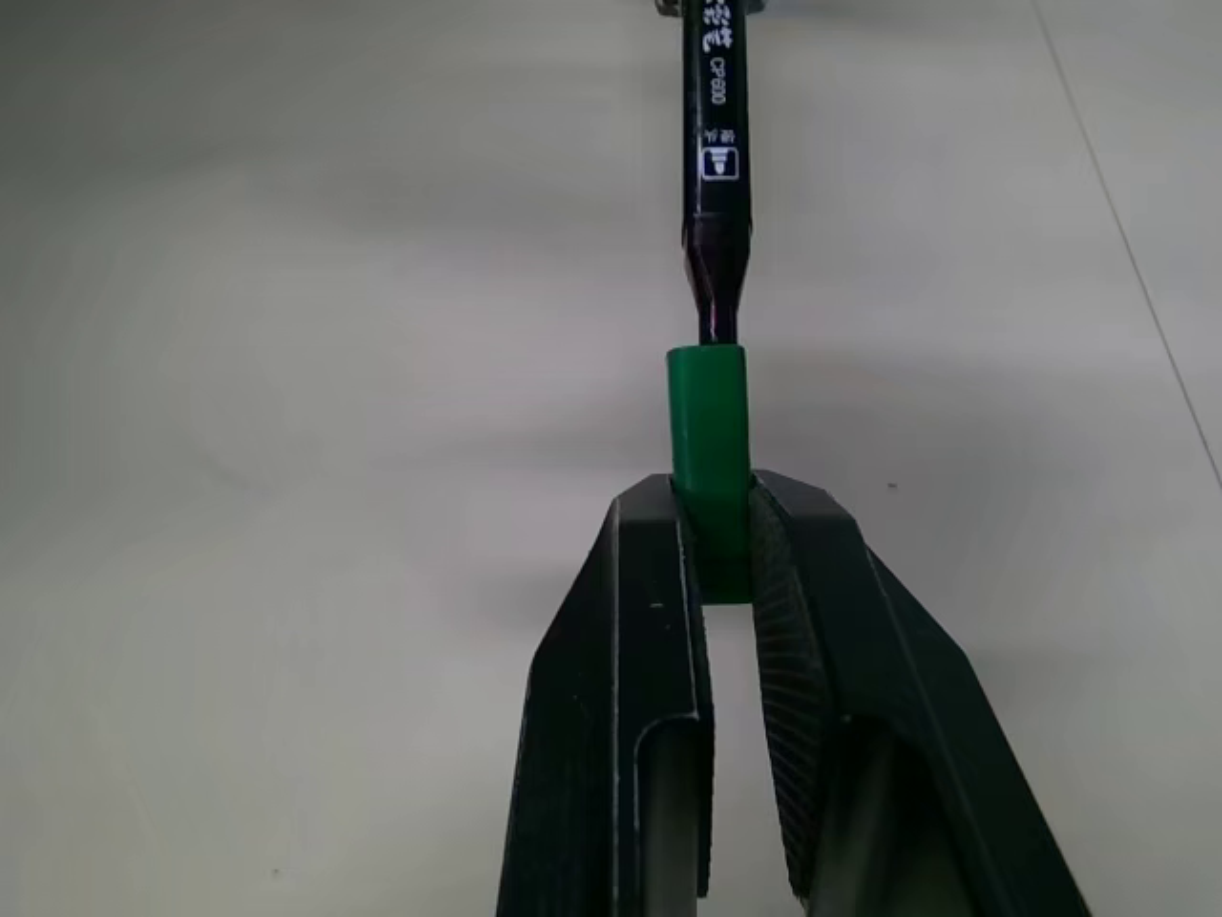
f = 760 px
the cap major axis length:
3 centimeters
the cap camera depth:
9 centimeters
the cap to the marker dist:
5 centimeters
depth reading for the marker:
11 centimeters
